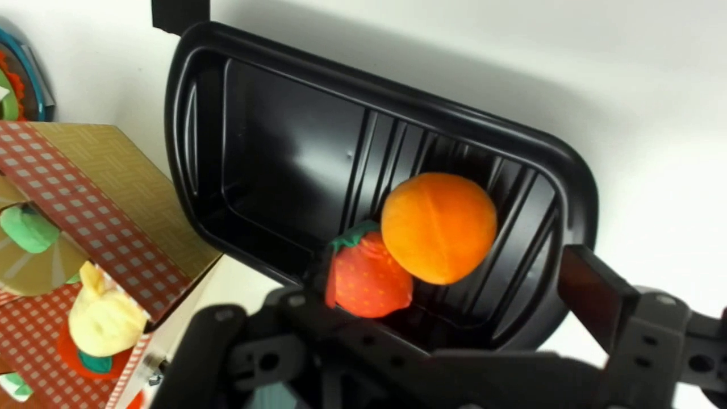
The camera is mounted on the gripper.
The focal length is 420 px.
Based on this photo, what's the distance between the red toy strawberry at (x=372, y=275) and the spot at pixel (x=579, y=25)? Answer in a sentence.
Measured point to point, the red toy strawberry at (x=372, y=275) and the spot at pixel (x=579, y=25) are 14.6 cm apart.

how far between the black plate at (x=284, y=142) and the spot at pixel (x=475, y=92)
Answer in a sentence.
The estimated distance from the spot at pixel (x=475, y=92) to the black plate at (x=284, y=142) is 12.5 cm.

Quick one: depth of the black plate at (x=284, y=142)? Answer in a sentence.
From the viewpoint of this photo, the black plate at (x=284, y=142) is 26.5 cm away.

